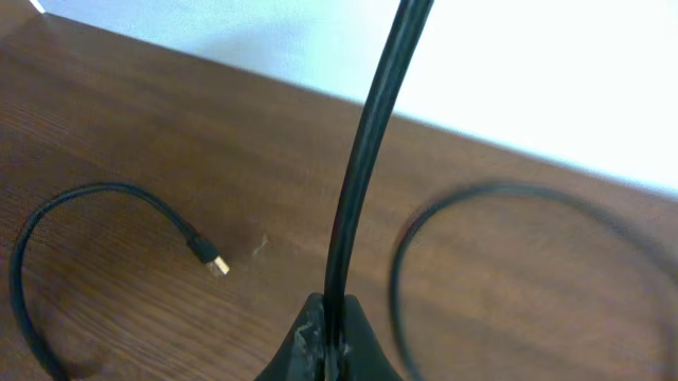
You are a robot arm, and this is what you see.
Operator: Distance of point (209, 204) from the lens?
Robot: 26.9 cm
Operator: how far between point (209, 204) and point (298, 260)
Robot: 8.6 cm
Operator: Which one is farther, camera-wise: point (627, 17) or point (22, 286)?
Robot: point (22, 286)
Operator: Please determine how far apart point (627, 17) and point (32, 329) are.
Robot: 40.3 cm
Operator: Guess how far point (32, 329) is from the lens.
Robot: 22.0 cm
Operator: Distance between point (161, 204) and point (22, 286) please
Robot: 10.4 cm
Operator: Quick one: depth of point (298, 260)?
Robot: 24.4 cm
